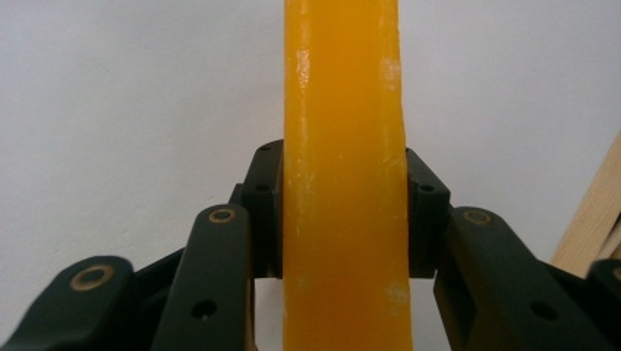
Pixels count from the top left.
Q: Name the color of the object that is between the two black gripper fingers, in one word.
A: Orange
Q: Under 17 cm from the camera, the spot at (344, 183)? (yes/no)
A: yes
Q: Depth-wise, how much farther is the spot at pixel (536, 177) than the spot at pixel (317, 16)? Answer in centimetres.
A: 7.7 cm
Q: Compute the depth of the spot at pixel (462, 334) in camera coordinates. Answer in centimetres.
A: 6.4 cm
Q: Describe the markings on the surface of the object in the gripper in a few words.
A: Pale, whitish scuffs
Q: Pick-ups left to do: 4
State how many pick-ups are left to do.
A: 4 pick-ups
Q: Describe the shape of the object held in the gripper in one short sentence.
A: It is long and straight, like a bar.
